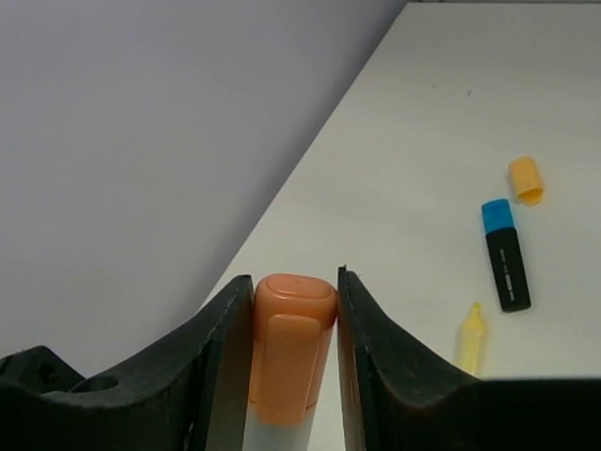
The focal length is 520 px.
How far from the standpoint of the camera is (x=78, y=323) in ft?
1.955

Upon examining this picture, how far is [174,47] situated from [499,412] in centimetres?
58.3

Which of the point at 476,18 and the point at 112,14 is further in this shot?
the point at 476,18

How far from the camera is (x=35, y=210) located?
52.6 centimetres

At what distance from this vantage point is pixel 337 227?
58.5 cm

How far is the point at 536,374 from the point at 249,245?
0.370 m

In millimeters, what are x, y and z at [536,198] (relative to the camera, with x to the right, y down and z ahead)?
(214, -24, 461)

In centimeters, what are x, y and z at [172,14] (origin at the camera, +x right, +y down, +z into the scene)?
(-13.5, -22.4, 54.5)

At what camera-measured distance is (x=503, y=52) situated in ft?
1.876

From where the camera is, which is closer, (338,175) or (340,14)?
(338,175)

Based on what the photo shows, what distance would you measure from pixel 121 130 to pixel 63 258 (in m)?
0.152

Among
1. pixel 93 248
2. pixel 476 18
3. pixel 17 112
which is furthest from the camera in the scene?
pixel 476 18

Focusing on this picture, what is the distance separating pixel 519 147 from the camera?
0.498 m

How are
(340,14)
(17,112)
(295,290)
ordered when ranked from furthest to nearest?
(340,14), (17,112), (295,290)

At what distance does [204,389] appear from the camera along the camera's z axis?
8.2 centimetres

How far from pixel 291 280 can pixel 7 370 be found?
10.8 cm

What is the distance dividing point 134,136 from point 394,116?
0.989 feet

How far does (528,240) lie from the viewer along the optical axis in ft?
1.463

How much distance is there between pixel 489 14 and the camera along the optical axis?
24.20 inches

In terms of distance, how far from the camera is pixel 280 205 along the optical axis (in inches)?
25.83

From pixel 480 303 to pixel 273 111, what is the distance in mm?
360

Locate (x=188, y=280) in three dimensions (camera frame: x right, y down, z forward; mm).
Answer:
(-144, 71, 668)

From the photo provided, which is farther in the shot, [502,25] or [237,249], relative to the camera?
[237,249]
